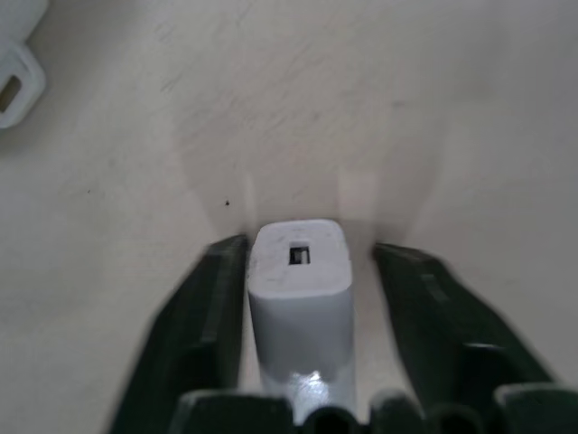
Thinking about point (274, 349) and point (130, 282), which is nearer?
point (274, 349)

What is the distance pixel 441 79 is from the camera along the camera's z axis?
87 millimetres

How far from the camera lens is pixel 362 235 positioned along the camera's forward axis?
0.10 m

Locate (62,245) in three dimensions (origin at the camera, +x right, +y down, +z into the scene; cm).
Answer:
(-6.6, 0.9, 10.6)

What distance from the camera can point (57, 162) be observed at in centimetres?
9.7

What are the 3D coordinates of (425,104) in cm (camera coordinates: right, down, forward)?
(3.6, -2.8, 9.0)

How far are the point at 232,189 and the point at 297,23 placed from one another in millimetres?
45

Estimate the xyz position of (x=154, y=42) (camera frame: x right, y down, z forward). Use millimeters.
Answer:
(-31, -42, 85)

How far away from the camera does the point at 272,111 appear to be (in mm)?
92

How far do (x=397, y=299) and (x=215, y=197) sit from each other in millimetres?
56

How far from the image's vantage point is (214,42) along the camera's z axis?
0.283 ft

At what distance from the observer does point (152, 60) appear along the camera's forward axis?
0.09m

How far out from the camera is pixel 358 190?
100mm

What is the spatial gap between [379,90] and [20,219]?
0.11 m

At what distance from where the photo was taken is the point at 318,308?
0.257 feet

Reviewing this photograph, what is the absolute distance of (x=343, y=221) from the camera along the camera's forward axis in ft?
0.34

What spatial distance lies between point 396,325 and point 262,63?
72 millimetres

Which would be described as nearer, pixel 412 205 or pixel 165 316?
pixel 165 316

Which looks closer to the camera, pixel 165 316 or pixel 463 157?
pixel 165 316

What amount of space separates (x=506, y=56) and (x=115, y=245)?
0.12 meters

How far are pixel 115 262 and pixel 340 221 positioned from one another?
0.228 ft
